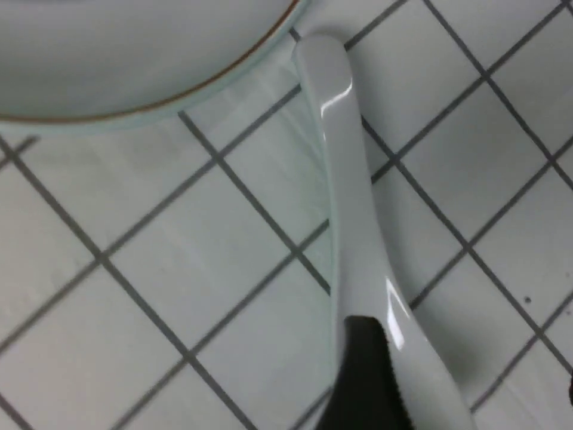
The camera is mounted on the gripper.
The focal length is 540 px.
<question>How far does the camera sit from the spot at pixel (180,122) (inches)? Number only.</question>
<answer>6.9</answer>
<question>Looking at this photo, what's the depth of the spot at pixel (17,64) (inches)? Number only.</question>
<answer>6.0</answer>
<question>Depth-wise, which is further back, the spot at pixel (75,110) or the spot at pixel (476,208)?</question>
<answer>spot at pixel (476,208)</answer>
<question>Ranking the spot at pixel (139,273) and the spot at pixel (561,283) by distance from the camera, which comes out farther?</question>
<answer>spot at pixel (561,283)</answer>
<question>Checking: how far is the spot at pixel (386,193) from my camera right now (inches)? Number only.</question>
<answer>7.5</answer>
<question>how far away is the spot at pixel (476,208) from the spot at pixel (386,193)
Give it in inches. Number only.</question>
<answer>1.4</answer>
<question>Kindly provide the distance between the spot at pixel (75,110) and the spot at pixel (139,273). Give it in inches. Number only.</question>
<answer>2.1</answer>
